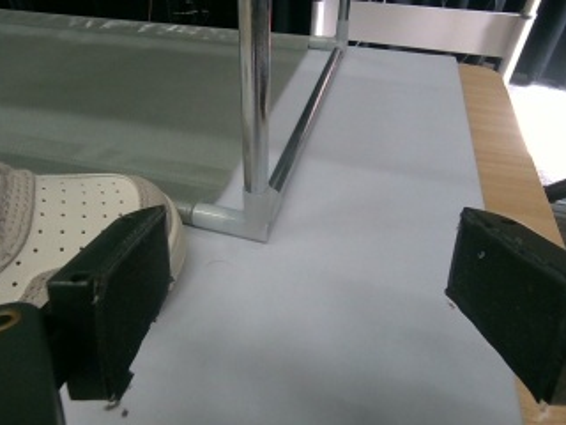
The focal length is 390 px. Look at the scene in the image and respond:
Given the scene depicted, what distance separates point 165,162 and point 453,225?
15.7cm

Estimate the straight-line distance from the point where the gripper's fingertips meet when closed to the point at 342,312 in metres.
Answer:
0.051

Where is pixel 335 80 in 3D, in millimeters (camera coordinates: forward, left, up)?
(319, -43, 109)

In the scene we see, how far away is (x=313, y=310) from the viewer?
0.149 meters

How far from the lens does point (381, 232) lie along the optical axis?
7.21 inches

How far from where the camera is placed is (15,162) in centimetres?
21.3

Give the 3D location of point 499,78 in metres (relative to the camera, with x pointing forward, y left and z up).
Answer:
(0.350, -0.195, 0.120)

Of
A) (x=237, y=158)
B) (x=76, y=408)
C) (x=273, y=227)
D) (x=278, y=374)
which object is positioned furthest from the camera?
(x=237, y=158)

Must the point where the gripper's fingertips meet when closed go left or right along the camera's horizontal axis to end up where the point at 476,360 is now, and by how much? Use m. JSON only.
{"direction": "right", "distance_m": 0.062}

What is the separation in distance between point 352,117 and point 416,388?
0.190 metres

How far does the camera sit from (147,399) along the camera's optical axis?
0.121 m

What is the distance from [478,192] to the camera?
0.210 meters

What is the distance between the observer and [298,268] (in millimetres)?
165

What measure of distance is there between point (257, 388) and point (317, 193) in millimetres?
107

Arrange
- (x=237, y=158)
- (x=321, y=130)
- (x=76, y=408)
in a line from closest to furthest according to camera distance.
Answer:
(x=76, y=408)
(x=237, y=158)
(x=321, y=130)

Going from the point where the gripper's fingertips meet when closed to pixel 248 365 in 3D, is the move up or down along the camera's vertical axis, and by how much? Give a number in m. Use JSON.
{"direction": "down", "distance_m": 0.046}

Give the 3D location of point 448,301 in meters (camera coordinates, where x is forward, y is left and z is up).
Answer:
(0.154, -0.066, -0.035)

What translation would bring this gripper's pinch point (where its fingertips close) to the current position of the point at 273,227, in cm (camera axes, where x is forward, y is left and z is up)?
(7.1, 1.0, -0.1)

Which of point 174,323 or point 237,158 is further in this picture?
point 237,158

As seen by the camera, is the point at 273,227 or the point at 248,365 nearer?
the point at 248,365

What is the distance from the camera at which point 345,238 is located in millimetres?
180

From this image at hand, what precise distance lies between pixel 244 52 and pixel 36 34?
378 millimetres

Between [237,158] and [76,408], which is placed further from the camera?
[237,158]

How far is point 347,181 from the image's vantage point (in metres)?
0.213

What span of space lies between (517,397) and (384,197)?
4.14 inches

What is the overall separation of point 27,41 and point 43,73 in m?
0.096

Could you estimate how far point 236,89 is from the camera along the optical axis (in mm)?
296
